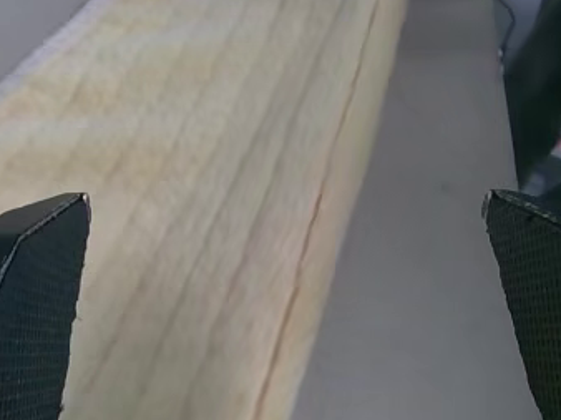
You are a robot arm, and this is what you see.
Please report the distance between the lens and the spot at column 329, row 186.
About 21.9 cm
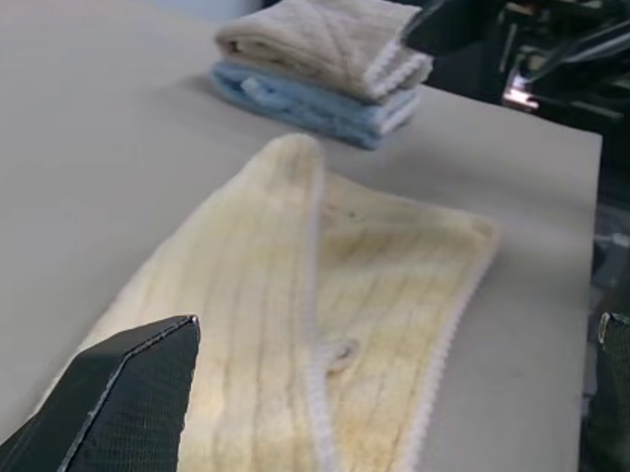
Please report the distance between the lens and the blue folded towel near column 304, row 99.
About 50.2 cm
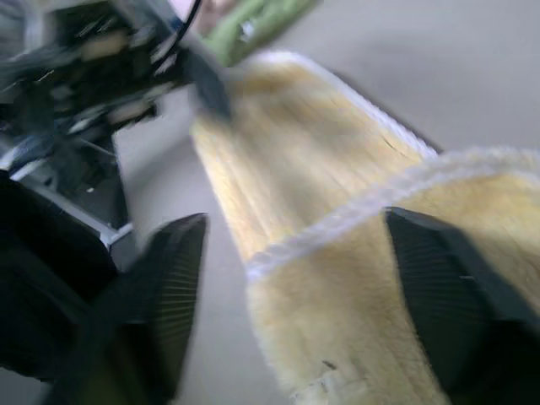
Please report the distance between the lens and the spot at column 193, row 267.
About 8.9 cm
